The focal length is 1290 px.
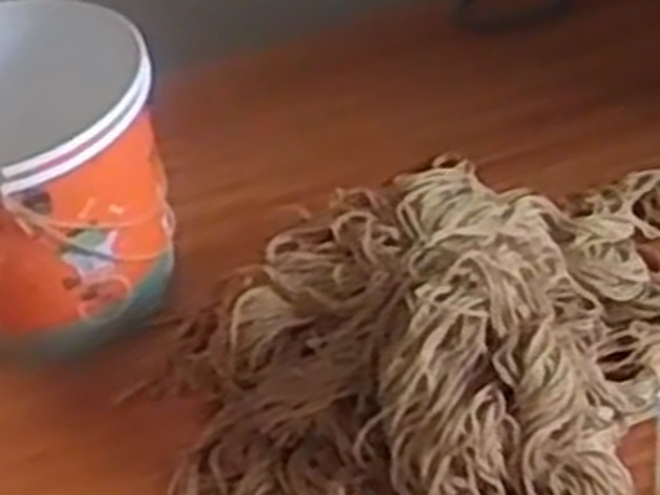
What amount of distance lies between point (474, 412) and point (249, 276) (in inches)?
5.75

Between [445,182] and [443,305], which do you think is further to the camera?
[445,182]

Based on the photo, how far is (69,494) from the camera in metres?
0.68

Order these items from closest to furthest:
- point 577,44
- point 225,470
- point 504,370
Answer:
point 504,370
point 225,470
point 577,44

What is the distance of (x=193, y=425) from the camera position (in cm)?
67.8

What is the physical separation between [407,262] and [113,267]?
0.561 feet

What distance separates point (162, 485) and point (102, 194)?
148mm

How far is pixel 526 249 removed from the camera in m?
0.66

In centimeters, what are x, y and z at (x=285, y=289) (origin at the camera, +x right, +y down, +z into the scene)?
(-2.1, 2.1, 64.9)

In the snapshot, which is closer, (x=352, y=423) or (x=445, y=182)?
(x=352, y=423)

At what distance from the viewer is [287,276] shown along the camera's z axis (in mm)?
655

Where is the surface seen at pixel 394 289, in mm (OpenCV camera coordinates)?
(31, 20, 615)

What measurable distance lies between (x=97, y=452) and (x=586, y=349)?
259mm

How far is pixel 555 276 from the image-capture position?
2.135ft

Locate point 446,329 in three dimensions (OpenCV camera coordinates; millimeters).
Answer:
(53, 37, 584)

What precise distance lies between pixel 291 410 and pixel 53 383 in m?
0.16

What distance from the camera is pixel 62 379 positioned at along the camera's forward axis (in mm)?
719

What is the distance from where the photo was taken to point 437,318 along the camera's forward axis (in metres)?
0.58

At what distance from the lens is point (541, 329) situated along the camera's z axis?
578 millimetres

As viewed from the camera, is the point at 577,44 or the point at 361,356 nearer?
the point at 361,356

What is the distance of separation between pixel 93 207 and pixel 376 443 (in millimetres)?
191

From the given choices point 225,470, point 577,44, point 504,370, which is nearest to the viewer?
point 504,370

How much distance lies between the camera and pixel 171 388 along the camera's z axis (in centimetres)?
69.7
